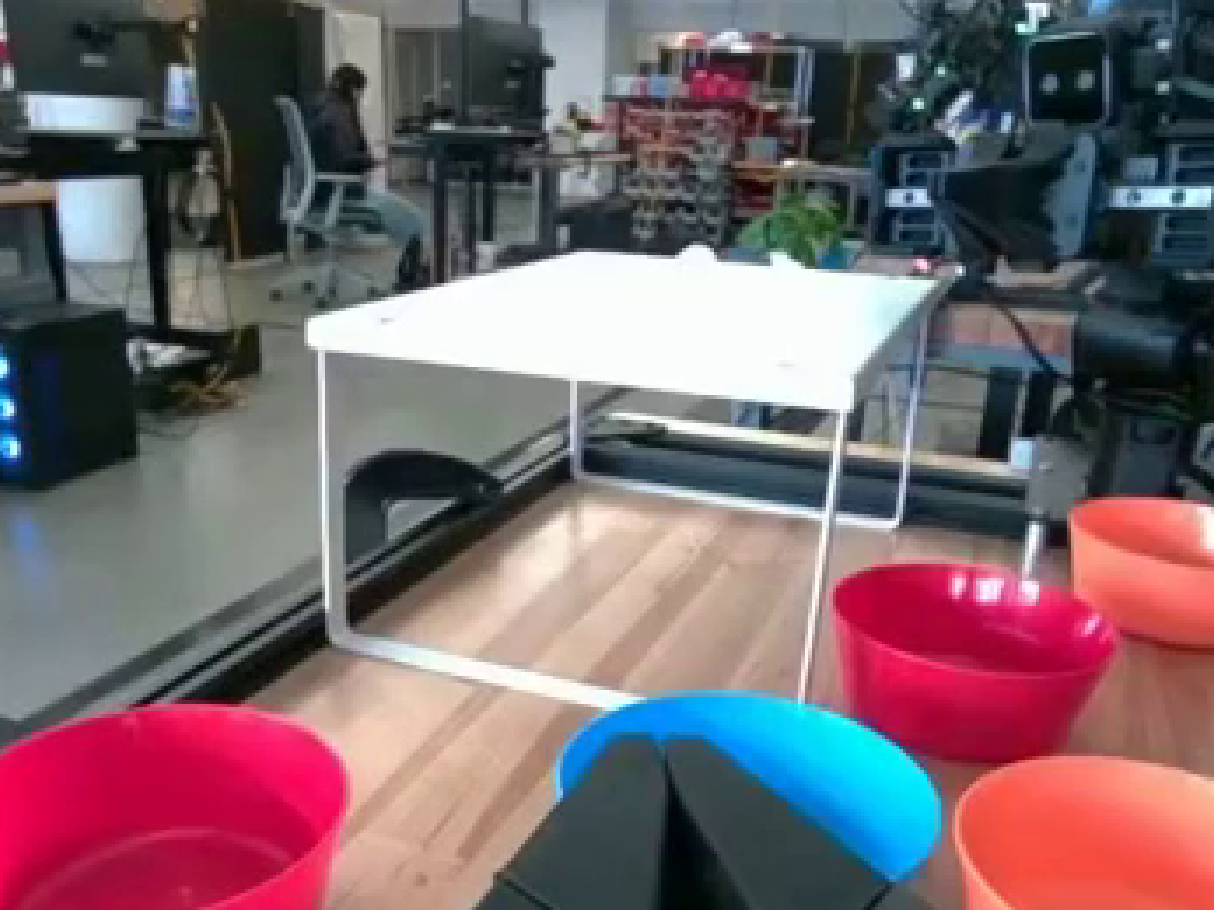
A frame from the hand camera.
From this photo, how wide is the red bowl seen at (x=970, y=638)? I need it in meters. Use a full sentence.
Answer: The red bowl seen at (x=970, y=638) measures 0.112 meters across.
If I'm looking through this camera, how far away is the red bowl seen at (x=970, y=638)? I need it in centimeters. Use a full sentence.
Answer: Seen from the camera, the red bowl seen at (x=970, y=638) lies at a depth of 52.8 centimeters.
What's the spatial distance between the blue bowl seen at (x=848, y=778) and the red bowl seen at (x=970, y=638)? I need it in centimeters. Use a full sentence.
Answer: The straight-line distance between the blue bowl seen at (x=848, y=778) and the red bowl seen at (x=970, y=638) is 17.8 centimeters.
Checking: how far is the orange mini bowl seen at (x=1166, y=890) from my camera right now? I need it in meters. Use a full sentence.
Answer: From the viewpoint of this photo, the orange mini bowl seen at (x=1166, y=890) is 0.364 meters away.
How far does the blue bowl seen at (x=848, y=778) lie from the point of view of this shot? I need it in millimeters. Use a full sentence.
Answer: In camera coordinates, the blue bowl seen at (x=848, y=778) has a depth of 383 millimeters.
